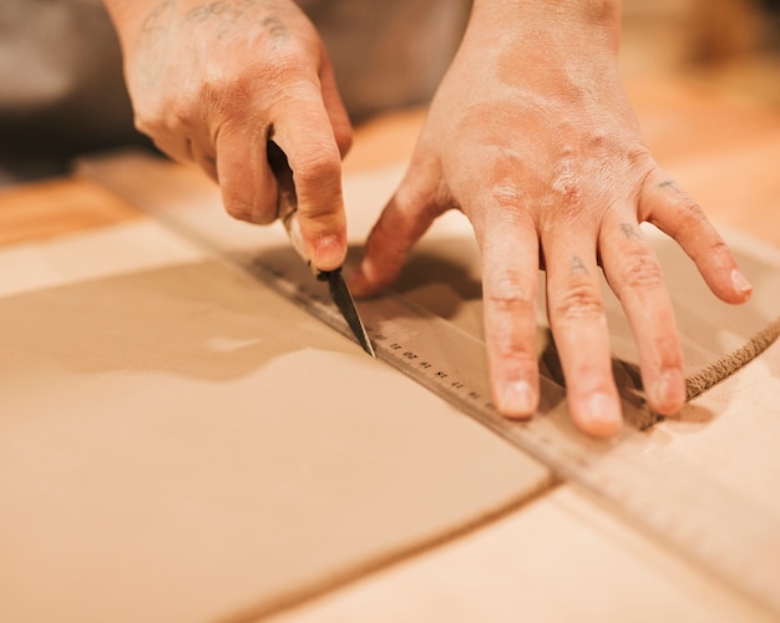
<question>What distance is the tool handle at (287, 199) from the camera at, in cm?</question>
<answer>About 41.5 cm.</answer>
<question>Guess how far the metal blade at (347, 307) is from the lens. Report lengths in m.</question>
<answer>About 0.407 m from the camera.</answer>
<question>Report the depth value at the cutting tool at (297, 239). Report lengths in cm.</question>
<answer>About 40.8 cm.</answer>
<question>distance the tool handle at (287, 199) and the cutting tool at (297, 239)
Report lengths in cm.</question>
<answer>Approximately 1.7 cm.</answer>
